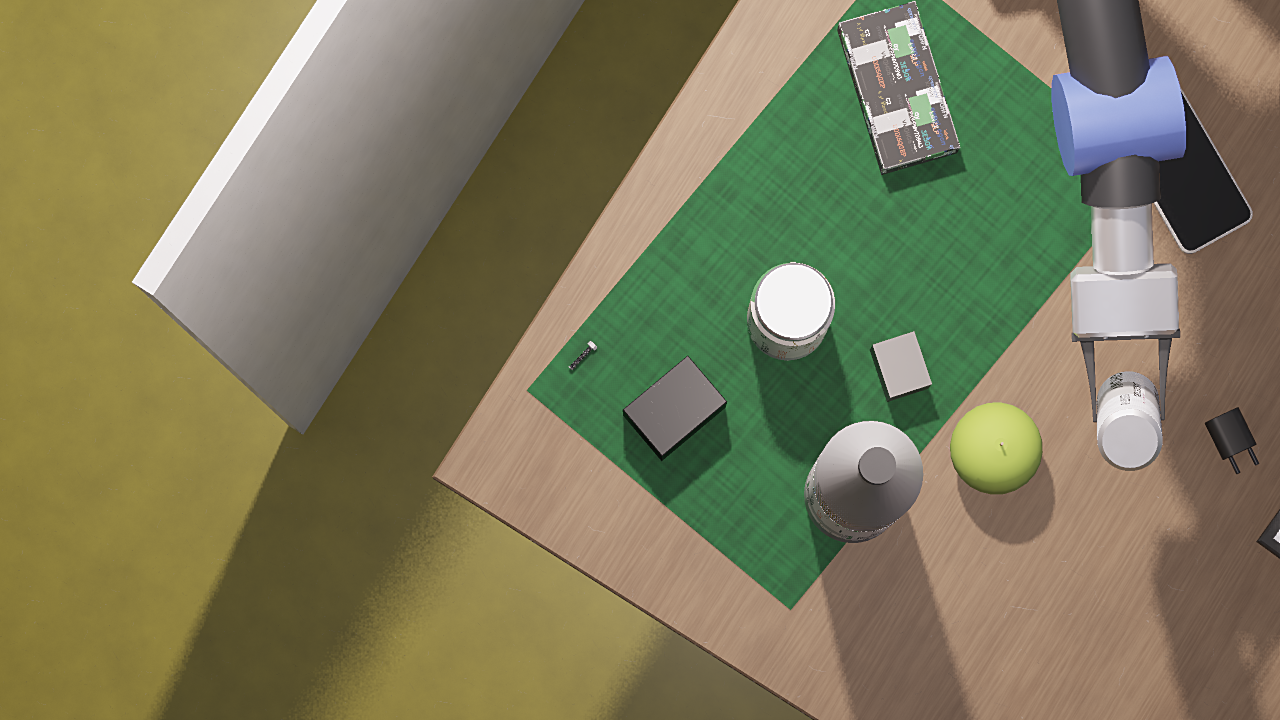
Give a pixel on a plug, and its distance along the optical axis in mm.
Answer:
(1231, 436), 2908 mm

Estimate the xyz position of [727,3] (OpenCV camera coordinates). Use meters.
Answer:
(0.103, -0.421, 3.795)

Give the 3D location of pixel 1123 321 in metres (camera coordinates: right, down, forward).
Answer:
(0.400, -0.032, 2.662)

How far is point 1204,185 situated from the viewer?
2951mm

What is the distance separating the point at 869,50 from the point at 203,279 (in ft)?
2.152

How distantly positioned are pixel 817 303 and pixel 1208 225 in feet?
1.302

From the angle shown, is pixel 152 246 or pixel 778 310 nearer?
pixel 778 310

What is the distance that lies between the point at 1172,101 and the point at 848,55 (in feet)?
1.397

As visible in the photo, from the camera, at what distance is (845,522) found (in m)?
2.718

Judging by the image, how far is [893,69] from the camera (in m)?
2.939

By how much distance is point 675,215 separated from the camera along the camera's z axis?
2.955 meters

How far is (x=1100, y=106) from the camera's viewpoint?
2600 millimetres

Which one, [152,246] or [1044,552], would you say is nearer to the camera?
[1044,552]

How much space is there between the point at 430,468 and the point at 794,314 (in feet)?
3.305

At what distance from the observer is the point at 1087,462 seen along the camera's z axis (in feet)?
9.610

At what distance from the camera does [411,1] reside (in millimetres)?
2850

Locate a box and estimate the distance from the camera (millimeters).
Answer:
(674,408), 2881 millimeters

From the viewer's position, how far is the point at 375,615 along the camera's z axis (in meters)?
3.709

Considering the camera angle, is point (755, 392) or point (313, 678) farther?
point (313, 678)
